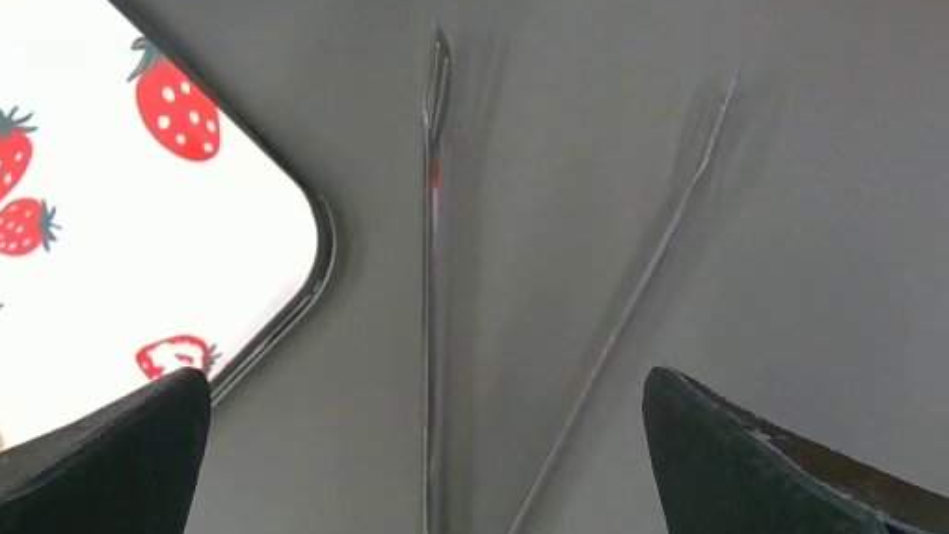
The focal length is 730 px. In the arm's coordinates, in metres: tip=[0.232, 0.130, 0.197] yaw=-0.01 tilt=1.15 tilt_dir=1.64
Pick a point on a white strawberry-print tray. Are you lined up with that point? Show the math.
White strawberry-print tray: pixel (40, 164)
Where the gripper would land if it went straight down: (496, 438)
Error right in the image: about -0.242 m
Error up in the image: about 0.145 m
Image right, in the arm's axes = (cos(yaw), sin(yaw)) = (cos(-0.01), sin(-0.01)) = (1.000, -0.010)
Image up, in the arm's axes = (-sin(yaw), cos(yaw)) = (0.010, 1.000)
Move = error right * image right + error up * image up = -0.242 * (1.000, -0.010) + 0.145 * (0.010, 1.000) = (-0.241, 0.147) m
New position = tip + move = (0.232, 0.130) + (-0.241, 0.147) = (-0.009, 0.277) m
Length of the move = sqrt((-0.241)^2 + 0.147^2) = 0.282 m
Lined up (within 0.02 m)? 0.282 >= 0.02, so no
